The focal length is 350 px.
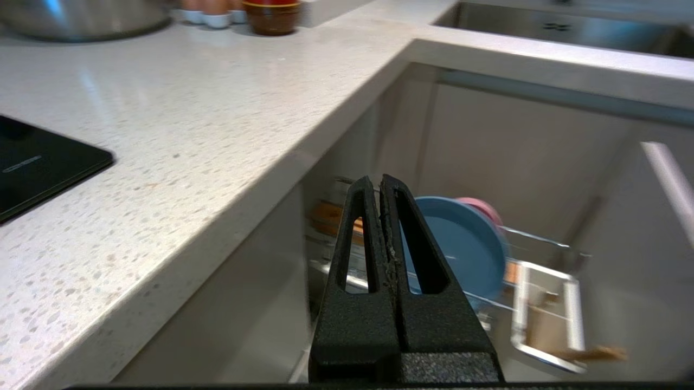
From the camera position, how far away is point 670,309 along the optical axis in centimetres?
34.7

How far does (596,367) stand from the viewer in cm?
43.4

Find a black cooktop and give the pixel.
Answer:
(43, 168)

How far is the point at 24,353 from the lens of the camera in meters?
0.146

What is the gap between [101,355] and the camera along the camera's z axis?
164 millimetres

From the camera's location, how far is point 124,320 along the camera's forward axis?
0.562 feet

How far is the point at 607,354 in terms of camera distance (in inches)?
15.74

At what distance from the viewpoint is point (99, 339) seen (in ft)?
0.527

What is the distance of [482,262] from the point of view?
0.497 m

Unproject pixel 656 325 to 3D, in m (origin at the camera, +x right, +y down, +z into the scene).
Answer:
(0.319, 0.130, 0.360)
